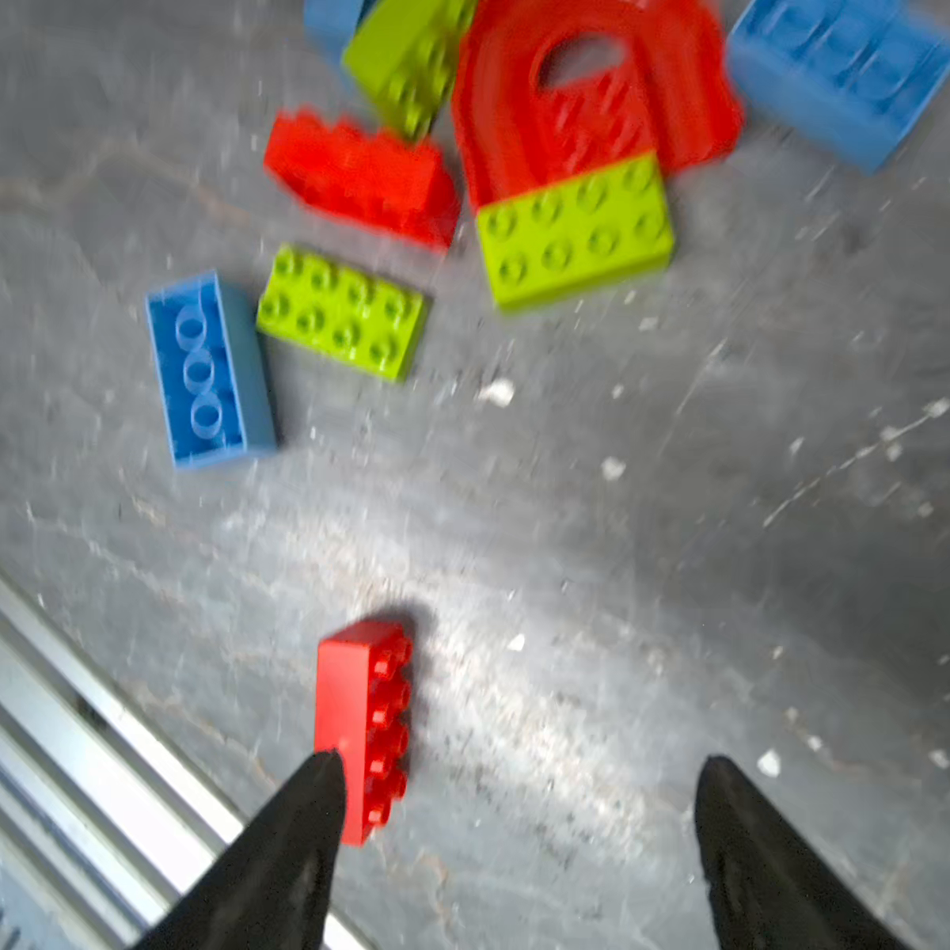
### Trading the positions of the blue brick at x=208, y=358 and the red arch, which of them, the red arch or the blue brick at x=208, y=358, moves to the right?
the blue brick

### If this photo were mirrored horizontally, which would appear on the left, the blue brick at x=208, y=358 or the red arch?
the red arch

